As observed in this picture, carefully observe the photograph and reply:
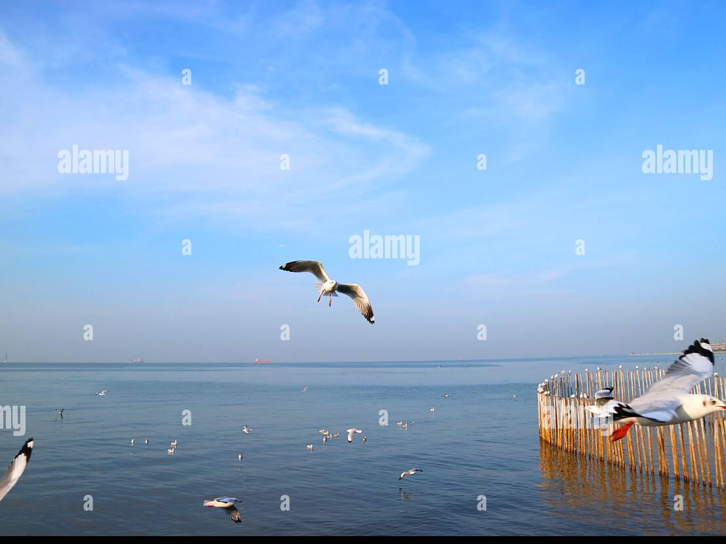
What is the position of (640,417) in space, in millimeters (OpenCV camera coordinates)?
(2860, 1495, 5486)

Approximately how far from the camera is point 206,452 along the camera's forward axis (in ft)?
99.6

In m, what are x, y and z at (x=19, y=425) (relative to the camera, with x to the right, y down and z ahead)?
(-24.54, 11.00, 39.85)

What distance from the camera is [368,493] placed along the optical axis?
2106cm

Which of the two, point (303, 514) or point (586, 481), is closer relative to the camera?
point (303, 514)

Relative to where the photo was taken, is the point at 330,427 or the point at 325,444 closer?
the point at 325,444

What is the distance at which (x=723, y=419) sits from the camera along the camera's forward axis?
22.9m

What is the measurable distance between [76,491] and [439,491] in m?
14.4

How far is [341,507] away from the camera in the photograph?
759 inches

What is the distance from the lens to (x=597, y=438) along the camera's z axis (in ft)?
81.1

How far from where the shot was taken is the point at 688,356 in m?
8.06

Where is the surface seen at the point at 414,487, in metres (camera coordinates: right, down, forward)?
(2.09, 8.73, 21.91)

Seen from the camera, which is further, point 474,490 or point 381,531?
point 474,490

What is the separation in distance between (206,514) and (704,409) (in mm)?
16962

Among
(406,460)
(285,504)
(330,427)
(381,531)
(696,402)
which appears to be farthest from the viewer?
(330,427)

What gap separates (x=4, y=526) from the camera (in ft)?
57.7

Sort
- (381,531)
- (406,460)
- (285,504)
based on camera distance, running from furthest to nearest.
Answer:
(406,460) → (285,504) → (381,531)

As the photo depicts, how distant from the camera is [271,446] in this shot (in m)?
31.9

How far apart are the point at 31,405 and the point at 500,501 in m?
50.8

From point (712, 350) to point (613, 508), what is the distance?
1232 cm

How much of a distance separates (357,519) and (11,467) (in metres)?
11.1

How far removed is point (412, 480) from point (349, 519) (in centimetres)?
593

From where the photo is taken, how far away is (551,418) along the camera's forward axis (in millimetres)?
29592
